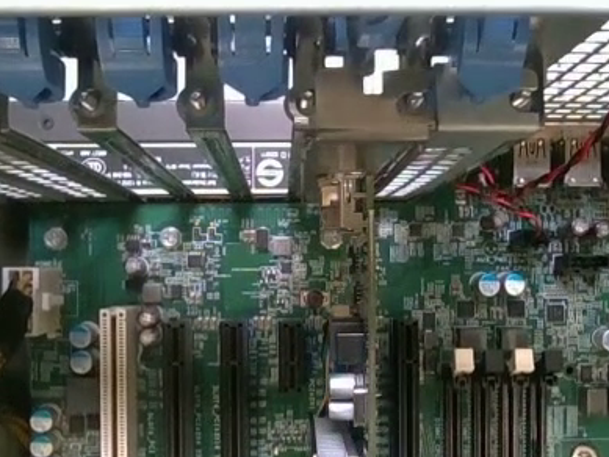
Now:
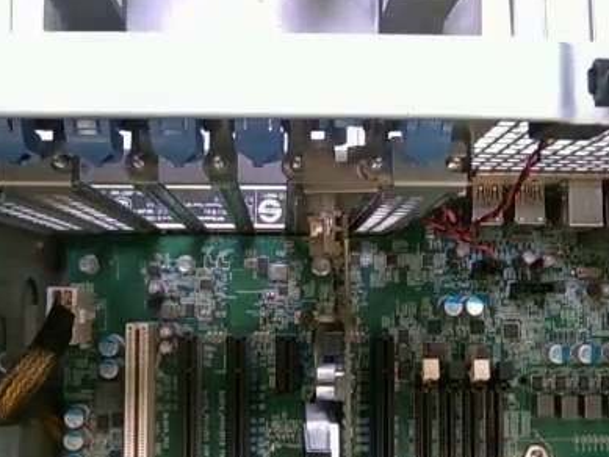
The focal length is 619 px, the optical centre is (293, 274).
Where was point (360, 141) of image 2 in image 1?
[395, 68]
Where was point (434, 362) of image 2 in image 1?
[468, 352]
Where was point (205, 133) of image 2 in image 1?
[179, 60]
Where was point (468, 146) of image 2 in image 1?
[541, 75]
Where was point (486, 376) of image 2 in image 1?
[529, 368]
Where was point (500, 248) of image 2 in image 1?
[543, 214]
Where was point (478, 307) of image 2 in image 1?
[518, 286]
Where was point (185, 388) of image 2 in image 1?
[172, 384]
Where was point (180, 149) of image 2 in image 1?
[143, 79]
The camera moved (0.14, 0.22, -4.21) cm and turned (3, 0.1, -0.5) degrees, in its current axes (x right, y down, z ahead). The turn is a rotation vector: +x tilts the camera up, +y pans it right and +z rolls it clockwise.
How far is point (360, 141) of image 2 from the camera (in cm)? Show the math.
In image 1: (395, 68)
Lens distortion: small
Without the rotation = (395, 68) rotated by (-3, -0.1, 0.5) degrees = (394, 104)
Shift in y = 104 - 141 = -37 px
Pixels from centre = 104 - 274 = -170 px
Depth = (focal length * move down - pixels from centre * move ahead) / shift = (619 * 0.22 - (-170) * (-4.21)) / (-37) = (136.18 - 715.7) / (-37) = -579.52 / (-37) = 15.7 cm
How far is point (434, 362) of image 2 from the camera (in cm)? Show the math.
In image 1: (468, 352)
Lens distortion: small
Without the rotation = (468, 352) rotated by (-3, -0.1, 0.5) degrees = (467, 387)
Shift in x = 467 - 434 = 33 px
Pixels from centre = 467 - 293 = 174 px
Depth = (focal length * move right - pixels from centre * move ahead) / shift = (619 * 0.14 - 174 * (-4.21)) / 33 = (86.66 - (-732.54)) / 33 = 819.2 / 33 = 24.8 cm
